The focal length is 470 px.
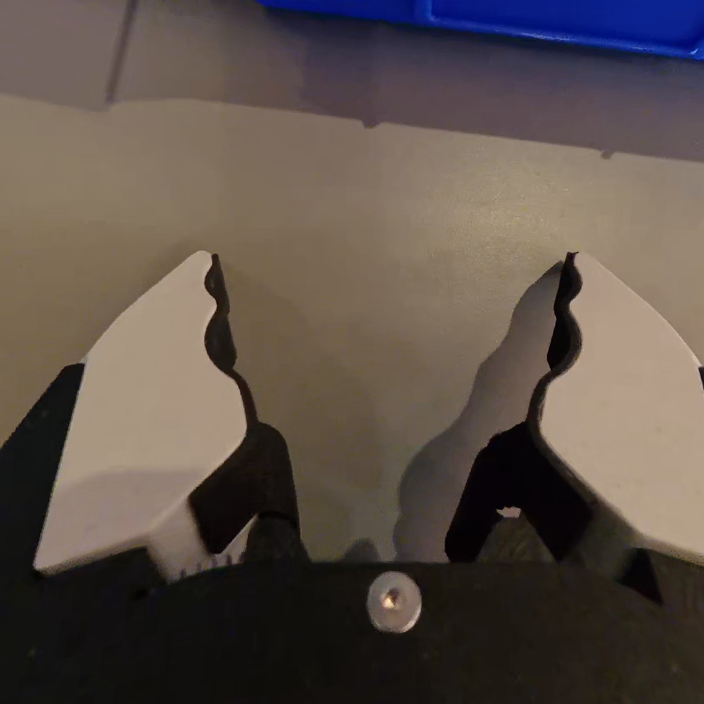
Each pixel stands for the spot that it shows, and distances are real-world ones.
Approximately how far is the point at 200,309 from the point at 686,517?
92 mm

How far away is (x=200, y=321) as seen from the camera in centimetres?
9.9

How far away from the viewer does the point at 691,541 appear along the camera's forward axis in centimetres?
6.1

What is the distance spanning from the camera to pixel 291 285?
0.141 metres

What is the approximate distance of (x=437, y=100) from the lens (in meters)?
0.139

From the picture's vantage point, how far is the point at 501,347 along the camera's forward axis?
13.6 cm

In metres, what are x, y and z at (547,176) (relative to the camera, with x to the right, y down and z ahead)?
(0.062, -0.056, 0.136)

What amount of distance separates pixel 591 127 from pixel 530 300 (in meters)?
0.061

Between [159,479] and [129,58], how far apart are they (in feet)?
0.476

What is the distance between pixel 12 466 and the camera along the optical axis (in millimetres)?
76

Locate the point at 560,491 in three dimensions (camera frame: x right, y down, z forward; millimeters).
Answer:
(31, 19, 70)

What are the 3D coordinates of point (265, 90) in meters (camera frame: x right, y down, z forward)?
(-0.028, -0.087, 0.144)

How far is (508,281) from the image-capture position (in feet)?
0.447

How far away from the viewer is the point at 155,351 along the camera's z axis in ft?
0.305

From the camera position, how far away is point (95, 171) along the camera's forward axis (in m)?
0.147
